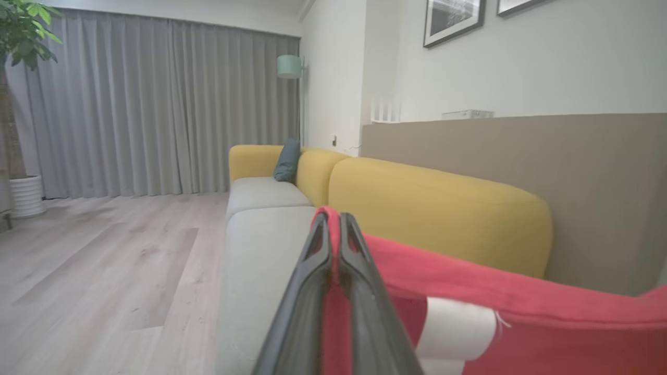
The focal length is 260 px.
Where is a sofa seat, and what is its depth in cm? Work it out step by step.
Pixel: (256, 191)
Opposite edges: (229, 200), (297, 188)
Apparent span = √((297 − 229)² + (200 − 188)²) = 69 px
Real span ≈ 56.0 cm
Depth = focal length × real span ÷ apparent span = 260 × 56.0 ÷ 69 = 211.0 cm
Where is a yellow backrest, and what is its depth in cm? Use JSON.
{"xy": [466, 217], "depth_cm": 66.9}
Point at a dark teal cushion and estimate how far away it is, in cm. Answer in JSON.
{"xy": [288, 160], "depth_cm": 242.0}
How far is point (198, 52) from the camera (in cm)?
307.6
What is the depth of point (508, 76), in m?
1.08
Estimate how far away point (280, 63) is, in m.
2.94
